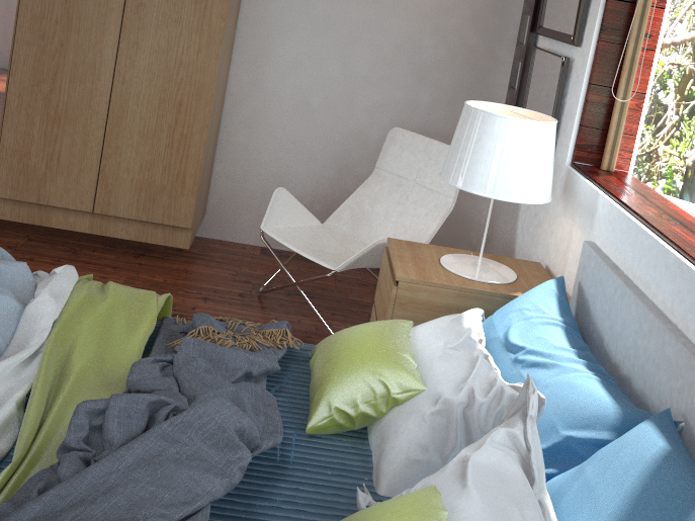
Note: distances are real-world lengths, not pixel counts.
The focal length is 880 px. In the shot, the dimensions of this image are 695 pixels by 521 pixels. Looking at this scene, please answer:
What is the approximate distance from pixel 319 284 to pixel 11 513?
8.77ft

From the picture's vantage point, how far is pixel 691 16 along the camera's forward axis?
2714 millimetres

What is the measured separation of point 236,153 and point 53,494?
2930 mm

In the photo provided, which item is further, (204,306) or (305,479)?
(204,306)

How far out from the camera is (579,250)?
123 inches

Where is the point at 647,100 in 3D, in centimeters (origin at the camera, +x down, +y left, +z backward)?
(-55, -105, -300)

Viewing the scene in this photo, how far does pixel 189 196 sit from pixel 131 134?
1.24 feet

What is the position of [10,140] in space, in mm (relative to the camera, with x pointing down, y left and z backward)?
(-523, 1471, -3869)

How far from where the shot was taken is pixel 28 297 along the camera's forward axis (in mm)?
2755

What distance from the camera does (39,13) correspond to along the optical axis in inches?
145

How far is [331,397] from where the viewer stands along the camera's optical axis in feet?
7.85

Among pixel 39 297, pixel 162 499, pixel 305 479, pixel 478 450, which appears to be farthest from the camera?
pixel 39 297

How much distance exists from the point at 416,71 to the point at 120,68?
148 cm

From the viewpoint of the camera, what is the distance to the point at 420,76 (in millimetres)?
4416

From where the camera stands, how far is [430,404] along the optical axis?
2293 mm

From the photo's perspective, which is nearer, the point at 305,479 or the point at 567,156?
the point at 305,479

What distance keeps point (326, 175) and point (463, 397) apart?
2.47 meters

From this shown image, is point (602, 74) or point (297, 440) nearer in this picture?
point (297, 440)

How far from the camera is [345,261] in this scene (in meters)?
3.53

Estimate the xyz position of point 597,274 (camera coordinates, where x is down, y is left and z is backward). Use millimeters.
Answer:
(43, -785, -2818)

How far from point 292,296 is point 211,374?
178cm

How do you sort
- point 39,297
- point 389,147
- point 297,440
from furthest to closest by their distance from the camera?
point 389,147
point 39,297
point 297,440

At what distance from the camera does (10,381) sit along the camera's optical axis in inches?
90.5
